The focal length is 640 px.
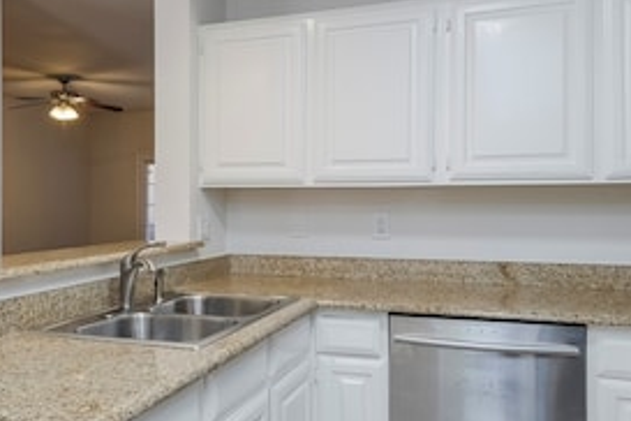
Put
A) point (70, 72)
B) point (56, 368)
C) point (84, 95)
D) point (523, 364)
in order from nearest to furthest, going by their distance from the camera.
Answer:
point (56, 368), point (523, 364), point (70, 72), point (84, 95)

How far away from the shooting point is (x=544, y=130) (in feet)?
8.72

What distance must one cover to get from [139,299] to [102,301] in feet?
0.71

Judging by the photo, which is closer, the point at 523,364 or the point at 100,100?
the point at 523,364

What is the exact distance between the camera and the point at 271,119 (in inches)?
116

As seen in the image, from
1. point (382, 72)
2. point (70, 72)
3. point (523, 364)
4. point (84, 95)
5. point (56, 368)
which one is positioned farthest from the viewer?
point (84, 95)

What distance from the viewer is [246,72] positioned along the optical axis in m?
2.96

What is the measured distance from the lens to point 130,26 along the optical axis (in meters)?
4.71

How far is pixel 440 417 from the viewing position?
7.99 ft

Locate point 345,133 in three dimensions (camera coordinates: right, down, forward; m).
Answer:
(0.12, -0.35, 2.86)

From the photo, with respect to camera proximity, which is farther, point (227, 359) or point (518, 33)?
point (518, 33)

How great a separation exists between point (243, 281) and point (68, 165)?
6725 mm

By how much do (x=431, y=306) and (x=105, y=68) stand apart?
481cm

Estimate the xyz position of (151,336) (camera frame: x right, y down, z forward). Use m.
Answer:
(-0.60, 0.45, 2.26)

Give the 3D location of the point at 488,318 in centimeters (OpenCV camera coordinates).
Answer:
(60, 37, 238)

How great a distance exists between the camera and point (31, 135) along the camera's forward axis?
26.8ft

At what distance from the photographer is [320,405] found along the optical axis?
2.57m

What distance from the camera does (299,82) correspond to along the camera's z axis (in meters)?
2.89

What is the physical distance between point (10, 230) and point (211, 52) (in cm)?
597

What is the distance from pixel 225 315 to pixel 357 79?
3.84ft

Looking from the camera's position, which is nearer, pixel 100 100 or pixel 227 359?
pixel 227 359

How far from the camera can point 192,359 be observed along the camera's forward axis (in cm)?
162

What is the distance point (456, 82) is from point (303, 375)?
1348 millimetres
